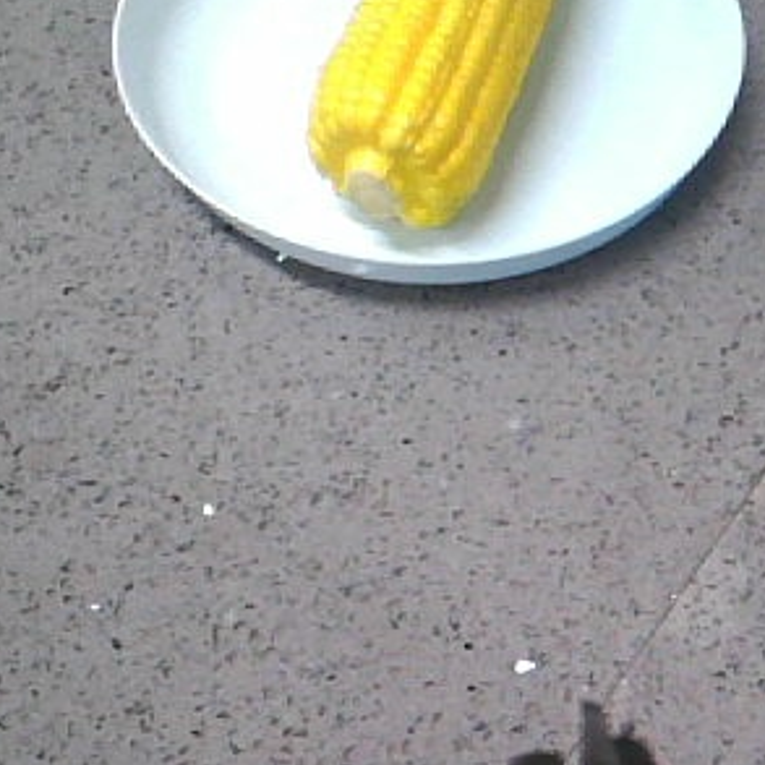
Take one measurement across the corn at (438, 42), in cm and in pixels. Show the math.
Physical size: about 4.8 cm
Endpoints: (355, 9), (522, 76)
Size in pixels = sqrt((522 - 355)^2 + (76 - 9)^2) = 180 px
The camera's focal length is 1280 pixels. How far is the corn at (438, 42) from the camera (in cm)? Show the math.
Distance from the camera = focal length * physical size / size in pixels = 1280 * 4.8 / 180 = 34.1 cm
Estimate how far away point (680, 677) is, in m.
0.30
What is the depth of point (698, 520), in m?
0.32
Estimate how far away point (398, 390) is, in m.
0.34
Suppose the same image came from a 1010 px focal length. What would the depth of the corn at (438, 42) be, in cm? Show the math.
Distance from the camera = focal length * physical size / size in pixels = 1010 * 4.8 / 180 = 26.9 cm
